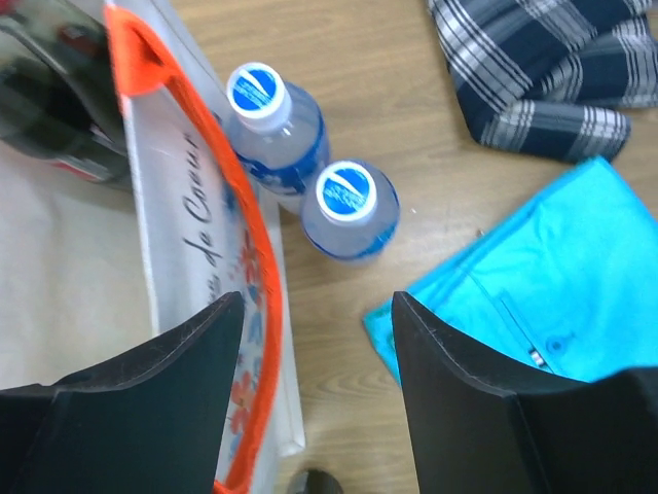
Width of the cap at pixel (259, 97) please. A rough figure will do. 3 cm
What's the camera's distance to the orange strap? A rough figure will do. 17 cm
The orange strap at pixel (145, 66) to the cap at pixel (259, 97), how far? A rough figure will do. 6 cm
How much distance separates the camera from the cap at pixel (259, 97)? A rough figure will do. 21 cm
